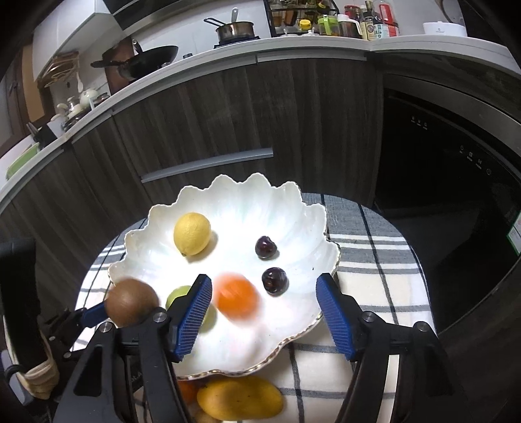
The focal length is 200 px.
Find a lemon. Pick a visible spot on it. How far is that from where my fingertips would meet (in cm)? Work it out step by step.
Where the fingertips would meet: at (265, 279), depth ≈ 12.9 cm
Lemon: at (192, 232), depth ≈ 25.4 cm
Forward = object depth - fingertip depth = 25.4 - 12.9 = 12.5 cm
Right of the fingertips ≈ -9.5 cm
Down from the fingertips ≈ -2.5 cm
Total distance = √(forward² + right² + down²) = √(12.5² + (-9.5)² + (-2.5)²) = 15.9 cm
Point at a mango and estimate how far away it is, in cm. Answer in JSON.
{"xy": [234, 389], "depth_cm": 12.7}
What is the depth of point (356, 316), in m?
0.07
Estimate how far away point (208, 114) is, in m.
0.59
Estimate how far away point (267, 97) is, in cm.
54.9
